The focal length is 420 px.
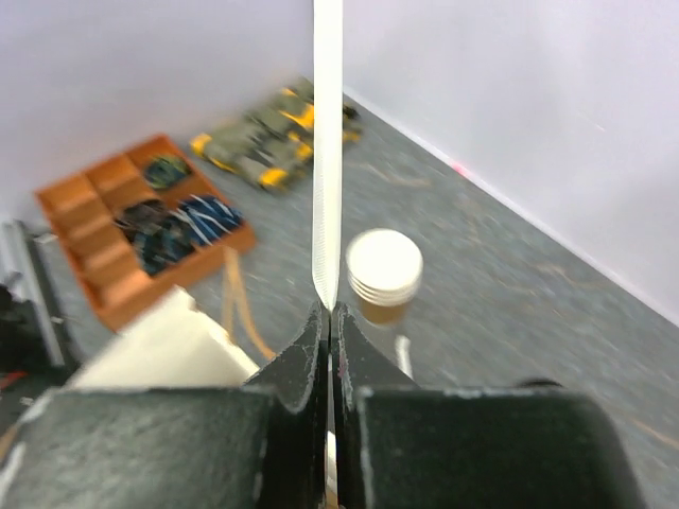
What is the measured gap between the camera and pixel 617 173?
554mm

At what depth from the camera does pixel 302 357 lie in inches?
3.73

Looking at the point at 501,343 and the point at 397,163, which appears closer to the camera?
the point at 501,343

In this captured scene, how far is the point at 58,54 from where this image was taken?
0.662 m

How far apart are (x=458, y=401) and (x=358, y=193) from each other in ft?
2.460

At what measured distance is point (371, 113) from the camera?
3.027ft

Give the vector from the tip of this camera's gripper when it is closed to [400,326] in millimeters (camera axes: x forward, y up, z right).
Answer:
(453, -82, 93)

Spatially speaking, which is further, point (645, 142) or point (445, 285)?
point (445, 285)

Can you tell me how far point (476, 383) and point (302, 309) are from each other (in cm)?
26.5

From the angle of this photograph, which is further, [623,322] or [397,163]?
[397,163]

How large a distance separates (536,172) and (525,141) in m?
0.053

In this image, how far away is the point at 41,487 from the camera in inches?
1.17

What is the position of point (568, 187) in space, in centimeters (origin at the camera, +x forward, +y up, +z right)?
(62.7, 10.4, 35.2)

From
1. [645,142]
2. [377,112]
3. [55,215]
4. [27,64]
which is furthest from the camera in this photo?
[377,112]

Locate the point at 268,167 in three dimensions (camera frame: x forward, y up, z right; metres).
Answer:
(0.771, 0.164, -0.127)

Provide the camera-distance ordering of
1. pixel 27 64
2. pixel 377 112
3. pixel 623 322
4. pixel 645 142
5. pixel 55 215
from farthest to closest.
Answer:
pixel 377 112 → pixel 55 215 → pixel 27 64 → pixel 623 322 → pixel 645 142

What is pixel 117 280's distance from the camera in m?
0.673

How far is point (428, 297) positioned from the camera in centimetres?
62.8

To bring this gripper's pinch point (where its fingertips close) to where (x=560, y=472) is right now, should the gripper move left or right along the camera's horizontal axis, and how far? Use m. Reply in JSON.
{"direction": "right", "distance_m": 0.018}

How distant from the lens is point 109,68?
0.718 metres

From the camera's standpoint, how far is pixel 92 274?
0.646 metres

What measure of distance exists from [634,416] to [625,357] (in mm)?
78

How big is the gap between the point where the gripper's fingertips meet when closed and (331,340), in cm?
4.1

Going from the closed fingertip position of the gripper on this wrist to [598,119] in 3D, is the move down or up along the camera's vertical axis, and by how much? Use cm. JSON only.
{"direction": "up", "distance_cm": 20.0}

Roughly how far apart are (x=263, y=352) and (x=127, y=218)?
323mm

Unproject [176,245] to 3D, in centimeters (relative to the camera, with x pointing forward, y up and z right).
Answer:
(63.0, 1.5, -24.5)

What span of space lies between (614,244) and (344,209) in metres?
0.428
